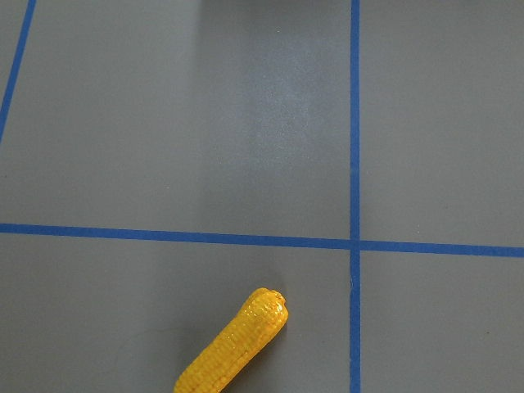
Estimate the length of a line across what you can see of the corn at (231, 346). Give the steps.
Physical size ≈ 3.5 cm
Edges: (218, 335), (248, 362)
Size in the image = √((248 − 218)² + (362 − 335)²) = 40 px
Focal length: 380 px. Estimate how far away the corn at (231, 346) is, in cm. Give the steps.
Depth = focal length × physical size ÷ size in the image = 380 × 3.5 ÷ 40 = 33.2 cm
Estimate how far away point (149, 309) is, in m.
0.38
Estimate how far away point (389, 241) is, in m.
0.38
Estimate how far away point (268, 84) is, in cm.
42.7
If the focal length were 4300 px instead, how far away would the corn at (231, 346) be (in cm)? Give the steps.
Depth = focal length × physical size ÷ size in the image = 4300 × 3.5 ÷ 40 = 376.2 cm
